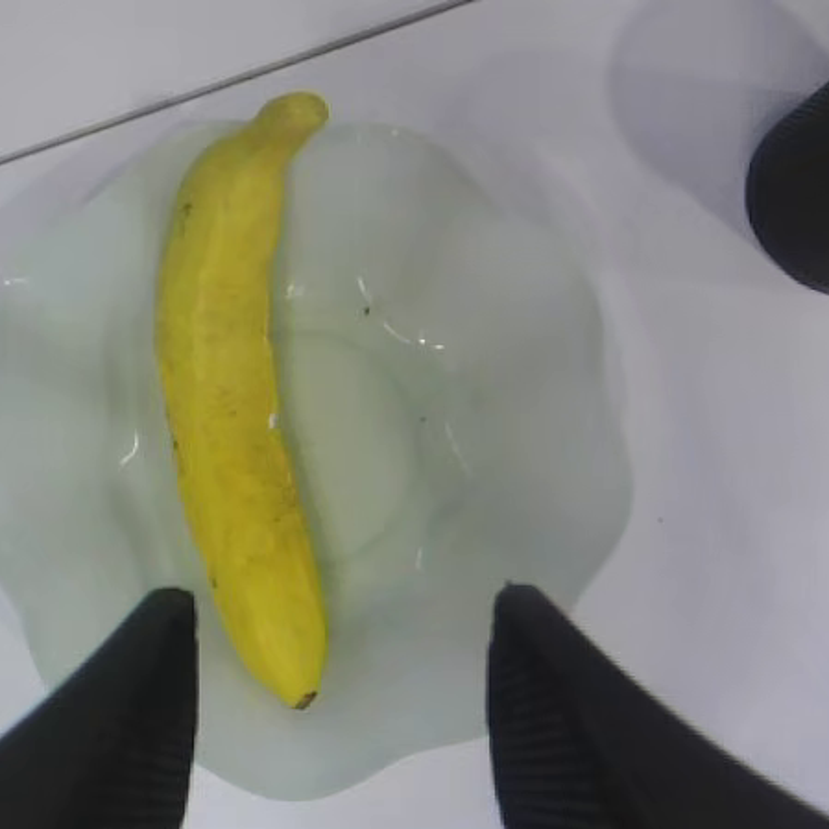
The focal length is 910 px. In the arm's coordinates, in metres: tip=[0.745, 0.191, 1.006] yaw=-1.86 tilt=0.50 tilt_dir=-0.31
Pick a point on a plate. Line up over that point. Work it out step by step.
Plate: at (512, 462)
Where the gripper would land: (326, 574)
Gap right in the image ~ 0.069 m
Gap up in the image ~ 0.042 m
Image right, in the arm's axes = (cos(yaw), sin(yaw)) = (cos(-1.86), sin(-1.86)) = (-0.285, -0.958)
Image up, in the arm's axes = (-sin(yaw), cos(yaw)) = (0.958, -0.285)
Move = gap right * image right + gap up * image up = 0.069 * (-0.285, -0.958) + 0.042 * (0.958, -0.285) = (0.021, -0.078) m
Target = tip + move = (0.745, 0.191) + (0.021, -0.078) = (0.766, 0.113) m
Length of the move = sqrt(0.021**2 + (-0.078)**2) = 0.081 m
Lined up already (within 0.02 m)? 0.081 >= 0.02, so no
